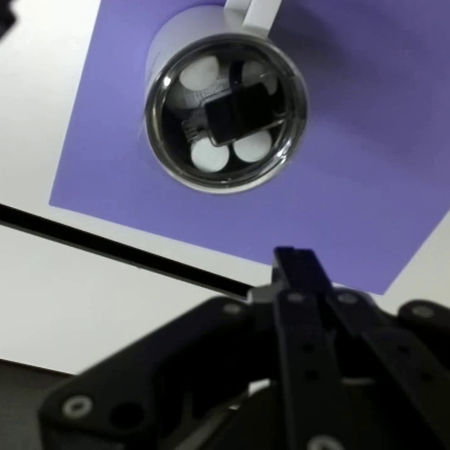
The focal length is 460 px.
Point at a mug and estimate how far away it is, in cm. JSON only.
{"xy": [226, 97], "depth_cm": 23.2}
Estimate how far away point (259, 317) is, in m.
0.127
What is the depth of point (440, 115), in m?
0.353
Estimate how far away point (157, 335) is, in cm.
10.9
